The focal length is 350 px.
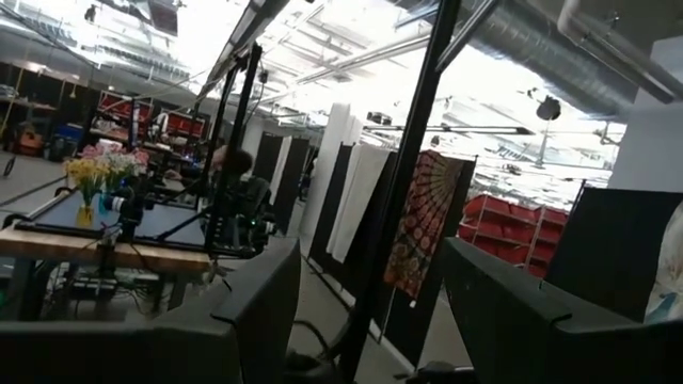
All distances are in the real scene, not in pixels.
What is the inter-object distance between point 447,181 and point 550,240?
3.229m

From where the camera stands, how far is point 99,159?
5.490 ft

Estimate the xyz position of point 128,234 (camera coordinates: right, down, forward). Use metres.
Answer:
(-0.959, 0.175, 1.528)

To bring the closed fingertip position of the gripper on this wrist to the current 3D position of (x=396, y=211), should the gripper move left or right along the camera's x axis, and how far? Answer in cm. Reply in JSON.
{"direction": "right", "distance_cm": 9.8}

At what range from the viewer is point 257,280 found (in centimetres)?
7.5

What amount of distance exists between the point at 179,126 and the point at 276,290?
20.061 feet

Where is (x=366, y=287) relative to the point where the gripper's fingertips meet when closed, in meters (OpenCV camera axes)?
(0.037, 0.172, 0.605)

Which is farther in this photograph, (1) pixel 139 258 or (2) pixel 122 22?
(2) pixel 122 22

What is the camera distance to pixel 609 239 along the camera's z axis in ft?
6.027

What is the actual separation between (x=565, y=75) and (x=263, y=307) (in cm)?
346.3

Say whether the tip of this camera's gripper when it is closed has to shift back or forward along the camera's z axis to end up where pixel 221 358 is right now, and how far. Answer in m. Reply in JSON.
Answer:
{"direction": "back", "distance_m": 0.058}

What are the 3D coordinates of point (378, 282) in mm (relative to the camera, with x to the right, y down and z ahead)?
(72, 181, 716)

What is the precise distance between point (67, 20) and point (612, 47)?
6099 millimetres

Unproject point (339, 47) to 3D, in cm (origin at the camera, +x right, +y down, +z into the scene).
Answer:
(-4.8, -186.7, 436.3)

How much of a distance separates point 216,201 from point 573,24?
2.275 m

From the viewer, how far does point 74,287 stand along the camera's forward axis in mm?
2124

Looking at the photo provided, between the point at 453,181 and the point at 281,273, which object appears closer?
the point at 281,273

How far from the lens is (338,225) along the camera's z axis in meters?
3.727

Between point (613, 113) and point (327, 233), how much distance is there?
312.1 centimetres

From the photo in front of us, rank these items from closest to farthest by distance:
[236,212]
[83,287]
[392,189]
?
[392,189] < [236,212] < [83,287]

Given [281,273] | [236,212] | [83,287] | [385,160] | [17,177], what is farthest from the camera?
[17,177]

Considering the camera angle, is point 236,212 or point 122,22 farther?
point 122,22

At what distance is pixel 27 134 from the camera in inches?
195.08

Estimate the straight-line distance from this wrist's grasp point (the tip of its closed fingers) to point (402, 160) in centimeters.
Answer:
60.6

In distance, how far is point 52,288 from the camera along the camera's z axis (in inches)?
81.65

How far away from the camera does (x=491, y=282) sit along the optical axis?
7.8 cm

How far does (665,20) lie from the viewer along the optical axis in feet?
7.321
